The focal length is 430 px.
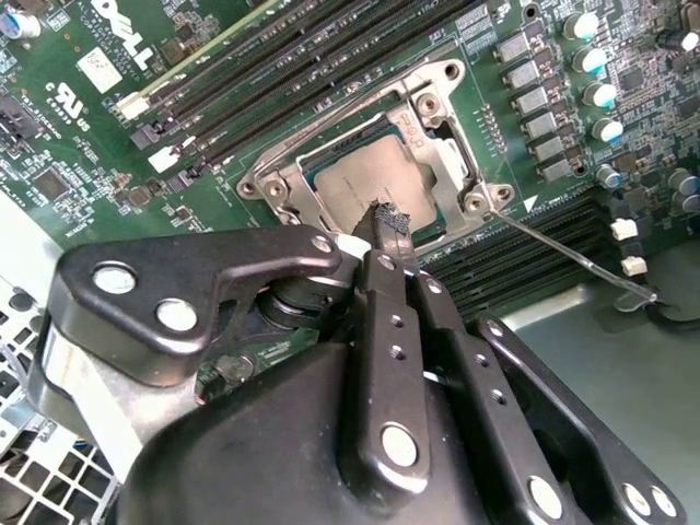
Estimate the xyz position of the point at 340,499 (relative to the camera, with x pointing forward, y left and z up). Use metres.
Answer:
(0.060, 0.001, -0.033)

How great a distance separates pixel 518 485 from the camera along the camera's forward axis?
0.213 ft

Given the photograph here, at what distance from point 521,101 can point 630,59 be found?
43mm

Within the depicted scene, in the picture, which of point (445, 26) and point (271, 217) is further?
point (271, 217)

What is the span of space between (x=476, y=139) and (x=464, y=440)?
0.129 metres

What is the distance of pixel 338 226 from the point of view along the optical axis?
7.34 inches

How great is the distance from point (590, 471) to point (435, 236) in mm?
117

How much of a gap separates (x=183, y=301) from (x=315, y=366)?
2.6 cm

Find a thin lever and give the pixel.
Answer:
(569, 255)

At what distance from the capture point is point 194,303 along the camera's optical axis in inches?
2.92

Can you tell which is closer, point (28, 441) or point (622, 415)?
point (622, 415)

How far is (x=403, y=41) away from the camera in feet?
0.503

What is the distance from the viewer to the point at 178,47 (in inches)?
6.21

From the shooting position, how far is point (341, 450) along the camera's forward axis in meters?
0.065

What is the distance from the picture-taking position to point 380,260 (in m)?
0.124

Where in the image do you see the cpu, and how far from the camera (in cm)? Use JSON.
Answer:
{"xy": [356, 186], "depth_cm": 17.5}

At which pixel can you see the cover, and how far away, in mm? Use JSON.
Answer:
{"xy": [443, 153], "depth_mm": 164}

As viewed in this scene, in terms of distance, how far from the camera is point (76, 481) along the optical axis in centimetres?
22.4

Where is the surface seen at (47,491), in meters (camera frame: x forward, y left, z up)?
(0.211, 0.148, -0.114)

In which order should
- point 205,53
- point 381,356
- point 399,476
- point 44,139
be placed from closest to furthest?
point 399,476 → point 381,356 → point 205,53 → point 44,139
